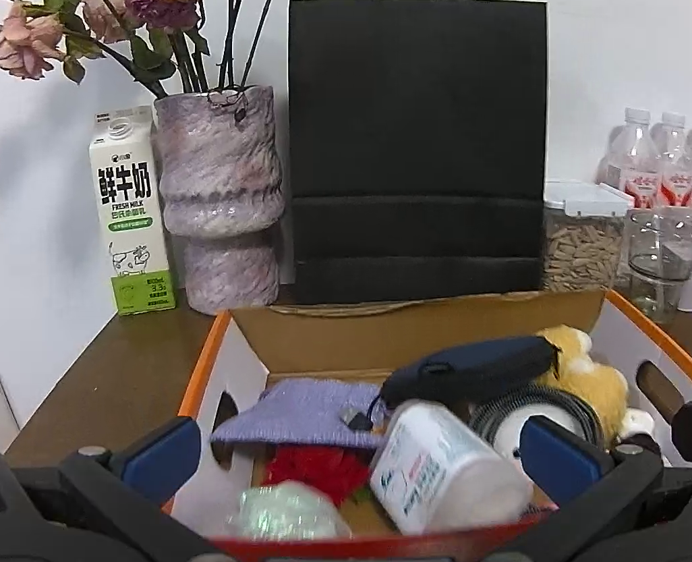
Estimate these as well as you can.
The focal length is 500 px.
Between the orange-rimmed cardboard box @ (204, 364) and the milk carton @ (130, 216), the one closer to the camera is the orange-rimmed cardboard box.
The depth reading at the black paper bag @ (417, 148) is 480 millimetres.
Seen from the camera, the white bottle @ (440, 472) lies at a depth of 232 millimetres.
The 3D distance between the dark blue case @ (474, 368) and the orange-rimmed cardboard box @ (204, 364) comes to 169 millimetres.
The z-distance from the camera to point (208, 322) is 540 millimetres.
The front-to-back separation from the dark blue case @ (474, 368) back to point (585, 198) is 213 millimetres.
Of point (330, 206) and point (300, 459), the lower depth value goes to point (300, 459).
